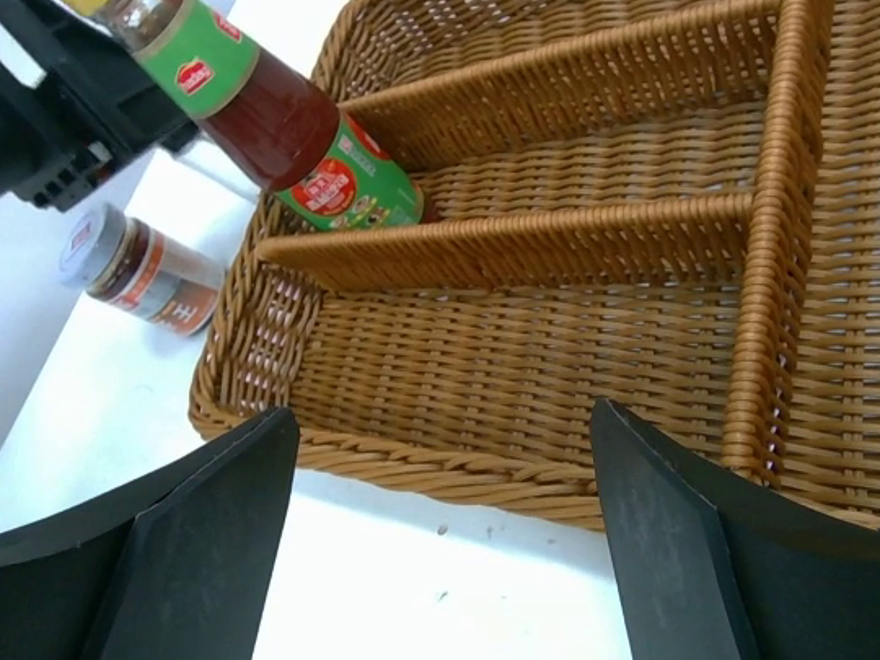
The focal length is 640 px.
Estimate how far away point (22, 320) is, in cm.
65.7
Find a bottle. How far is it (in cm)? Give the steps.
Location: (263, 113)
Edge pixels: (205, 130), (274, 57)
Size in the image = sqrt((274 - 205)^2 + (130 - 57)^2) = 100 px
True size: about 4.2 cm
Depth = focal length * true size / size in the image = 640 * 4.2 / 100 = 26.9 cm
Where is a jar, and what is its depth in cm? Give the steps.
Location: (129, 268)
Edge pixels: (124, 309), (162, 234)
Size in the image = sqrt((162 - 124)^2 + (309 - 234)^2) = 84 px
True size: about 5.7 cm
Depth = focal length * true size / size in the image = 640 * 5.7 / 84 = 43.4 cm
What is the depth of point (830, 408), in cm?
20.4
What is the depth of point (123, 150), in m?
0.31
